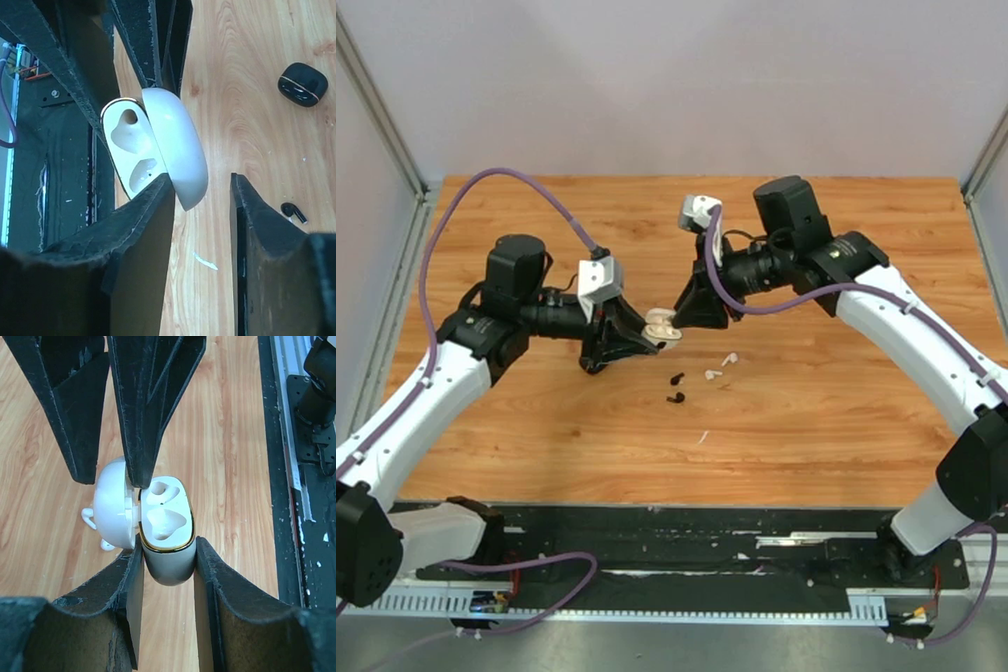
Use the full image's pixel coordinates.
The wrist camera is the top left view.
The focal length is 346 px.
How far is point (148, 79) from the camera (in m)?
0.145
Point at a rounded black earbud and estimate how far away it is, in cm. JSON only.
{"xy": [302, 82], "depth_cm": 39.1}
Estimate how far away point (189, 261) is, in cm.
39.4
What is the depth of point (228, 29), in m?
0.460
